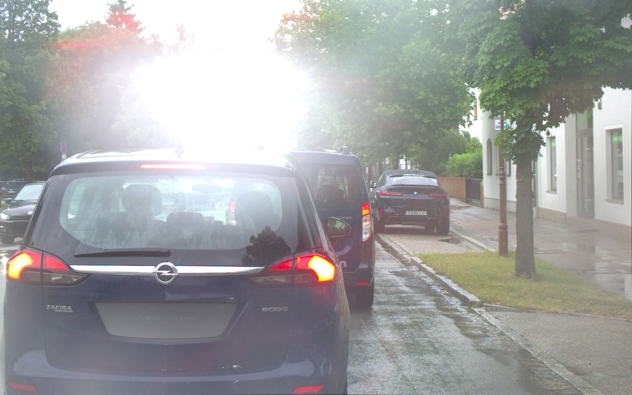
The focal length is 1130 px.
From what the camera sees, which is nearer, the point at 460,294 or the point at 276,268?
the point at 276,268

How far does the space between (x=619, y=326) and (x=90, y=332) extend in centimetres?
722

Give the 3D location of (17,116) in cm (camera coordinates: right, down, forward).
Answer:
(-1102, -283, 4195)

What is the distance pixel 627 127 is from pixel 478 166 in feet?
110

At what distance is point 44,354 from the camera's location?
5.31 meters

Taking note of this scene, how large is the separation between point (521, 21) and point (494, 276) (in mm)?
3891

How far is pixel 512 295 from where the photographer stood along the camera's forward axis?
520 inches

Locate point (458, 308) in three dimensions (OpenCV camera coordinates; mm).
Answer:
(1696, 1347, 13236)

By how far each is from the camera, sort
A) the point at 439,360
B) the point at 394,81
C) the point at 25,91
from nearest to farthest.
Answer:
the point at 439,360
the point at 394,81
the point at 25,91

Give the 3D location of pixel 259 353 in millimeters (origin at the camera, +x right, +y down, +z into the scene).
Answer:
(-255, 745, 5302)

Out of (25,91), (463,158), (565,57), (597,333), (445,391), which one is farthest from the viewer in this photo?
(463,158)

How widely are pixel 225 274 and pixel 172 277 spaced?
269mm

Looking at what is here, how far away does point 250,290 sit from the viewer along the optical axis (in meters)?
5.41

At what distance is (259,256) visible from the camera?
211 inches

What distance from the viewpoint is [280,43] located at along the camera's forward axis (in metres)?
41.5

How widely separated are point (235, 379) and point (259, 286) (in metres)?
0.48

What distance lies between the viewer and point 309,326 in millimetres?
5358

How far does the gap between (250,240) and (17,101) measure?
37622 mm

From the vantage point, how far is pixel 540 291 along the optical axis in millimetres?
13677

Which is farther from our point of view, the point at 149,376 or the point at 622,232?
the point at 622,232

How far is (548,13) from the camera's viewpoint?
13606 millimetres

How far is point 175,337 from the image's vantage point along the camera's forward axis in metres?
5.29

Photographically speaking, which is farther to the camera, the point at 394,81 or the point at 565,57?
the point at 394,81
